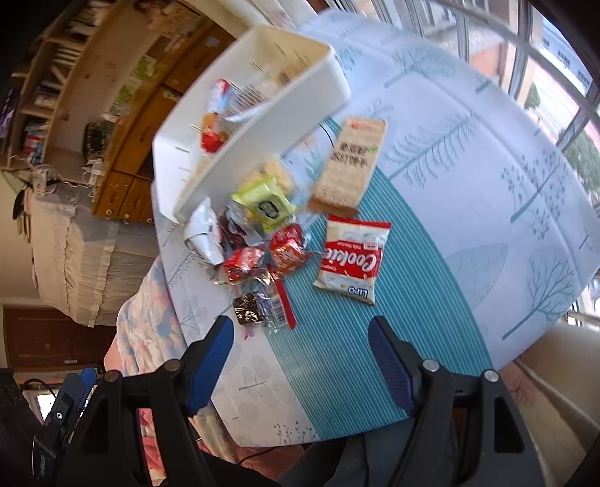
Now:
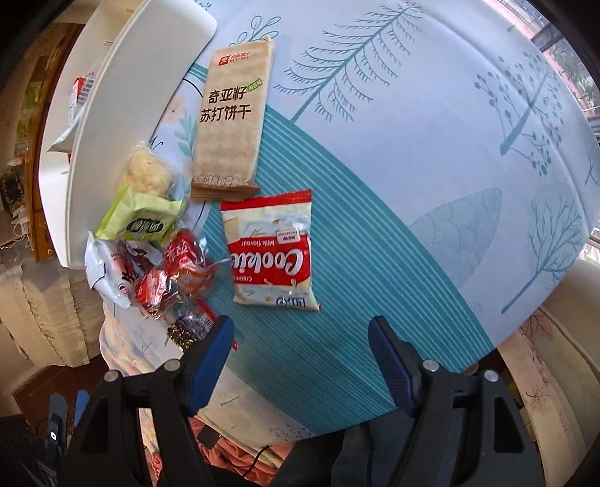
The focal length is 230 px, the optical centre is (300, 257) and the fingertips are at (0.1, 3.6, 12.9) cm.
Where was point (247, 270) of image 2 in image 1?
[335, 262]
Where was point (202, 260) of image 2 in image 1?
[304, 246]
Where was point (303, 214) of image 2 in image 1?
[383, 235]
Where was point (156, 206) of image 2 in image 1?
[283, 200]
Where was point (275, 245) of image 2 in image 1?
[360, 249]
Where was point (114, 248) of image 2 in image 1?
[218, 220]
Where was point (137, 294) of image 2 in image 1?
[227, 259]
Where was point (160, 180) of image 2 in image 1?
[288, 185]
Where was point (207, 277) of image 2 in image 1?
[302, 260]
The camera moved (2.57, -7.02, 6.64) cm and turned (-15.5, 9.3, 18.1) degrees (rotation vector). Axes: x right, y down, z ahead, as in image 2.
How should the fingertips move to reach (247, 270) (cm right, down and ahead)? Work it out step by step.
Same point in image 1: (335, 262)
Lens distortion: small
Without the rotation = (335, 262) rotated by (15.5, -9.3, -18.1) degrees = (288, 194)
Disparity in y = 194 - 270 = -76 px
Pixels from centre = 194 - 257 = -63 px
Depth = (focal length * move down - pixels from centre * move ahead) / disparity = (230 * (-7.02) - (-63) * 6.64) / (-76) = (-1614.6 - (-418.32)) / (-76) = -1196.28 / (-76) = 15.7 cm
Right of the camera = (x - centre x) * depth / focal length = (247 - 300) * 15.7 / 230 = -3.6 cm
Down from the camera = (y - centre y) * depth / focal length = (270 - 257) * 15.7 / 230 = 0.9 cm
Offset = (right, down, depth) - fingertips = (-3.6, 0.9, 15.7) - (0.1, 3.6, 12.9) = (-3.7, -2.7, 2.8) cm
Would the fingertips close on that exact spot? no
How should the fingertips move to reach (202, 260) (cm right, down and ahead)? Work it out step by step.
Same point in image 1: (304, 246)
Lens distortion: small
Without the rotation = (304, 246) rotated by (15.5, -9.3, -18.1) degrees = (252, 187)
Disparity in y = 187 - 260 = -73 px
Pixels from centre = 187 - 257 = -70 px
Depth = (focal length * move down - pixels from centre * move ahead) / disparity = (230 * (-7.02) - (-70) * 6.64) / (-73) = (-1614.6 - (-464.8)) / (-73) = -1149.8 / (-73) = 15.8 cm
Right of the camera ~ -7.2 cm
Down from the camera ~ 0.2 cm
Offset = (right, down, depth) - fingertips = (-7.2, 0.2, 15.8) - (0.1, 3.6, 12.9) = (-7.3, -3.4, 2.9) cm
Would the fingertips close on that exact spot? no
